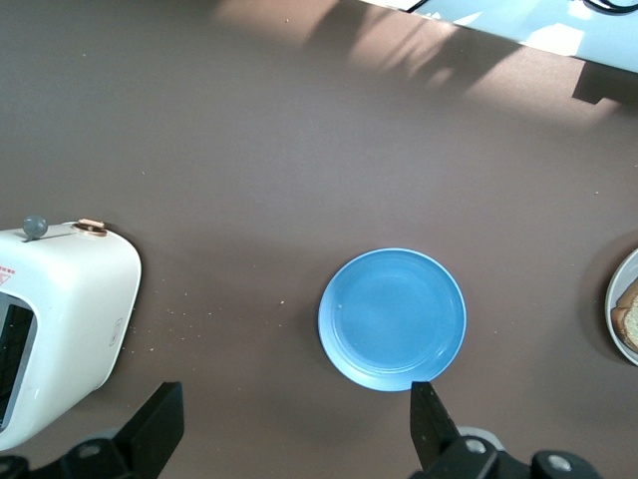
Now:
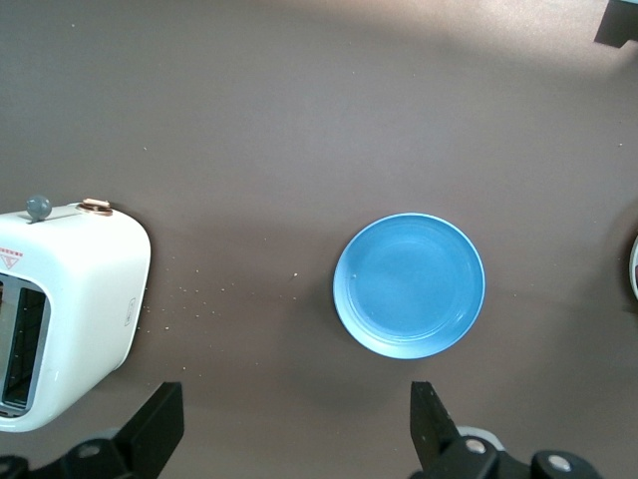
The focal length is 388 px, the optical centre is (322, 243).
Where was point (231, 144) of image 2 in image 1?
[227, 173]
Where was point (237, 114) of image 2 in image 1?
[234, 145]
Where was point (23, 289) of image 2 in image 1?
[11, 306]
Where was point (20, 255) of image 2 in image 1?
[12, 273]
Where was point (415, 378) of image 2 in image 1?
[395, 411]
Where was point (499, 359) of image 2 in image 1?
[479, 395]
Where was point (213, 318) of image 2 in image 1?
[198, 342]
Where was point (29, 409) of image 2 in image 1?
[5, 428]
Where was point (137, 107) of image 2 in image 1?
[138, 133]
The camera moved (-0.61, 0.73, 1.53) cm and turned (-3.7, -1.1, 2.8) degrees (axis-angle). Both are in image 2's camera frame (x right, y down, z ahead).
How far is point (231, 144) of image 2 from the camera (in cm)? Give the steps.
Match in image 1: (227, 173)
Lens distortion: small
Without the rotation = (227, 173) rotated by (3.7, 1.1, -2.8) degrees = (230, 152)
Shift in y = 152 - 144 = 8 px, too small to triangulate
Depth by eye ≈ 50.3 cm
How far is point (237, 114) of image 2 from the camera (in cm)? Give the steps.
Match in image 1: (234, 145)
Lens distortion: small
Without the rotation = (234, 145) rotated by (3.7, 1.1, -2.8) degrees = (235, 123)
Shift in y = 123 - 114 = 9 px, too small to triangulate
Depth by eye ≈ 49.7 cm
